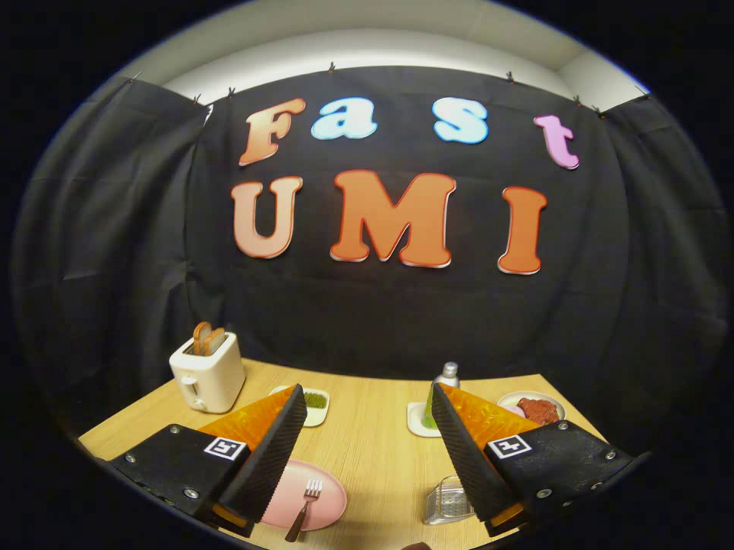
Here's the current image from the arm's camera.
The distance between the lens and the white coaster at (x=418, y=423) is 0.46m.
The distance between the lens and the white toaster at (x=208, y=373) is 0.41m.
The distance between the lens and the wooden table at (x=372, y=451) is 0.38m.
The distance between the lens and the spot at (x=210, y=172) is 0.82m.
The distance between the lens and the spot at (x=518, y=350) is 0.69m.
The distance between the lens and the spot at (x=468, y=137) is 0.62m.
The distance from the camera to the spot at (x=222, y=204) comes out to 0.83m.
